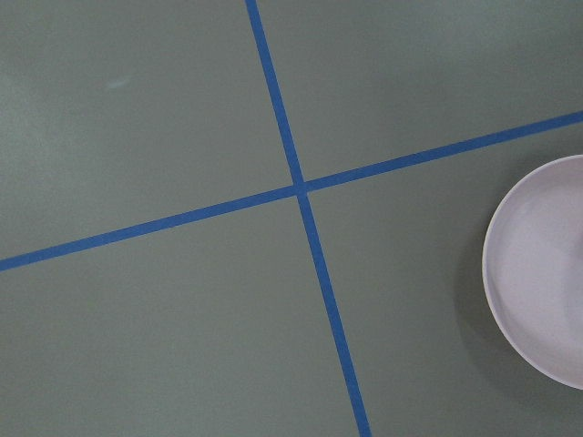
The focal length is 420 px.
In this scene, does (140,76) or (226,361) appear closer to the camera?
(226,361)

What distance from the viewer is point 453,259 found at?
0.38m

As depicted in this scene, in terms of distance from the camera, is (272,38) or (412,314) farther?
(272,38)

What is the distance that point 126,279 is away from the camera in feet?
1.26

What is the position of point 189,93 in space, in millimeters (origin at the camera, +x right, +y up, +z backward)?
(-97, 120, -400)

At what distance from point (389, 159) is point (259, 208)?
12.8cm

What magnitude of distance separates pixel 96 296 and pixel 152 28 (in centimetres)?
25.9

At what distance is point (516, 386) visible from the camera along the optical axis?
36.9cm

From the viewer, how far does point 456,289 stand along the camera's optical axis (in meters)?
0.38

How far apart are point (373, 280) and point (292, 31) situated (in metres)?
0.25

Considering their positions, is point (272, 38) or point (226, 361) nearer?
point (226, 361)

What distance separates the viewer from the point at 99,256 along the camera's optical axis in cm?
38.6

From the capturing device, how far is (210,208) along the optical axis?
1.276ft

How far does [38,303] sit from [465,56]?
45.7 centimetres

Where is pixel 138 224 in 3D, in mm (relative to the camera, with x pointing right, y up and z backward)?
(-141, -4, -388)

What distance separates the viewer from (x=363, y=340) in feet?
1.23

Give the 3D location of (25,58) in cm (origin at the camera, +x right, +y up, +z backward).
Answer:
(-25.7, 15.6, -40.6)

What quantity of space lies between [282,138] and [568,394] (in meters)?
0.34

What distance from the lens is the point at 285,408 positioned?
37.1 cm

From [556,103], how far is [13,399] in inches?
22.20

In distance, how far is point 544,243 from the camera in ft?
1.23
